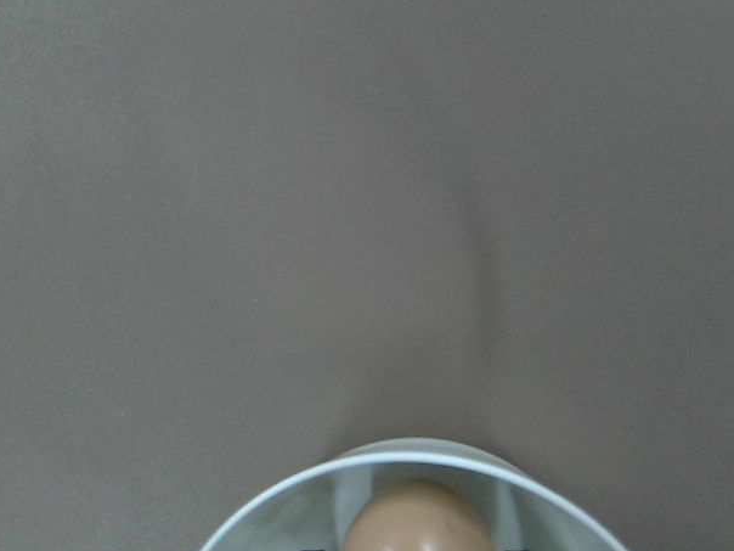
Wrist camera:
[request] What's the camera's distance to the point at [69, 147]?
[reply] 17.8 cm
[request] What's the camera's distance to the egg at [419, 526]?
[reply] 14.5 cm
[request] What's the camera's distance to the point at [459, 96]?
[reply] 16.1 cm
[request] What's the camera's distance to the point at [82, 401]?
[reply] 18.2 cm
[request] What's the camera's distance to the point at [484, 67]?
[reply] 16.0 cm
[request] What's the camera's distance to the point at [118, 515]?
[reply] 18.1 cm
